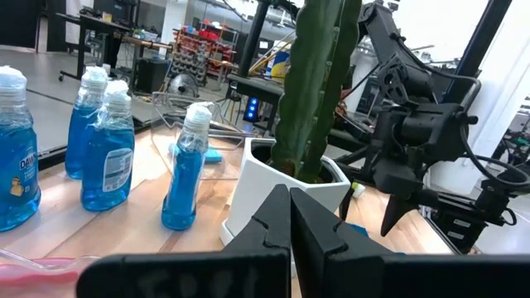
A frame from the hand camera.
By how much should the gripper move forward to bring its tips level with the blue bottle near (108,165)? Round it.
9 inches
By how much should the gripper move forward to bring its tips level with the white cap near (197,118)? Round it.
9 inches
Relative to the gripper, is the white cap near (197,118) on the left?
Yes
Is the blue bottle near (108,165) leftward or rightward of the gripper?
Left
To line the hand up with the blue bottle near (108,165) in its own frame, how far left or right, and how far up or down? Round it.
Left 9 inches, down 3 inches
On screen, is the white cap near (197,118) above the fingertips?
Yes
